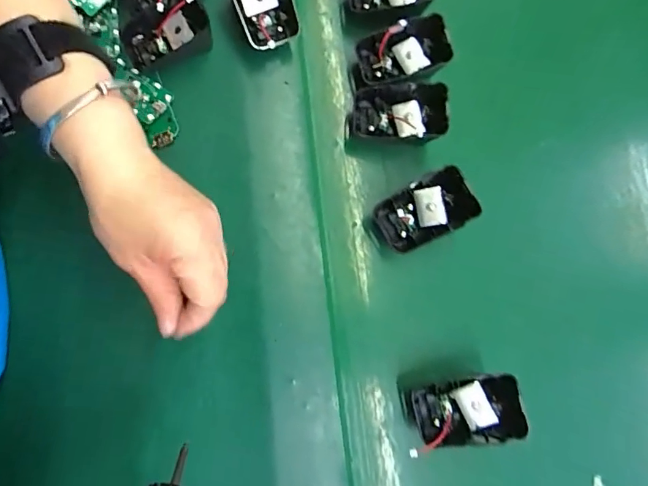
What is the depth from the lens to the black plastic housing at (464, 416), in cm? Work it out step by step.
Opposite edges: (407, 420), (521, 401)
Real size across the view ~ 8.2 cm
Size in pixels = sqrt((521 - 407)**2 + (420 - 401)**2) = 116 px
Focal length ~ 450 px
Depth = focal length * real size / size in pixels = 450 * 8.2 / 116 = 31.8 cm
